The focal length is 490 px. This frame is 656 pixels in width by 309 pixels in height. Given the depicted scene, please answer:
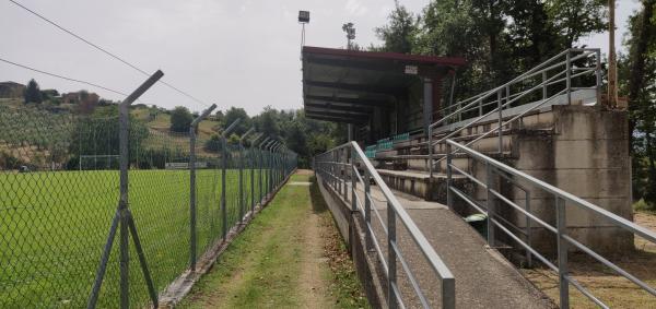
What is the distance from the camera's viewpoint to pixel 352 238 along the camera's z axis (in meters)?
6.06

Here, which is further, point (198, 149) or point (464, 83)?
point (464, 83)

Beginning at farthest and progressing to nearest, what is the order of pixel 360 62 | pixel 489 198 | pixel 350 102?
pixel 350 102, pixel 360 62, pixel 489 198

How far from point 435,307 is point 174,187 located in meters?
3.68

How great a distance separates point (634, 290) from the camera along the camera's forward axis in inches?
211

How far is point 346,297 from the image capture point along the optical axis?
16.5 ft

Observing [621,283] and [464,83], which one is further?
[464,83]

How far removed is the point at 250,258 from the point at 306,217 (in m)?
4.58

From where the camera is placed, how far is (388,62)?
16.5 meters

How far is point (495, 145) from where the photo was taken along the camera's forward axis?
8055mm

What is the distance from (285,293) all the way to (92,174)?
248 cm

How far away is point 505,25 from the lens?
30844 millimetres

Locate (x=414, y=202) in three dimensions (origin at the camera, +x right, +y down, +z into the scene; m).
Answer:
(1.28, 0.71, 7.24)

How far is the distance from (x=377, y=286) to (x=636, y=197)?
26455 mm

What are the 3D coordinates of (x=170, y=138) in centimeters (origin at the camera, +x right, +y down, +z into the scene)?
(-173, -18, 537)

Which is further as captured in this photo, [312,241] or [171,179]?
[312,241]

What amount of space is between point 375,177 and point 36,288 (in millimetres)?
3918

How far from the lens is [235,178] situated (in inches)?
447

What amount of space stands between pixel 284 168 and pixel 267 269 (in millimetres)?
22586

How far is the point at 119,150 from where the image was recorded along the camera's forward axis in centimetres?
375

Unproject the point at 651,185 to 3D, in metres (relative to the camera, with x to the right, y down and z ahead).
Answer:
(15.52, 1.47, 23.58)

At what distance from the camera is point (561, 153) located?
288 inches

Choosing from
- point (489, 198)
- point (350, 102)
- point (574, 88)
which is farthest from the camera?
point (350, 102)
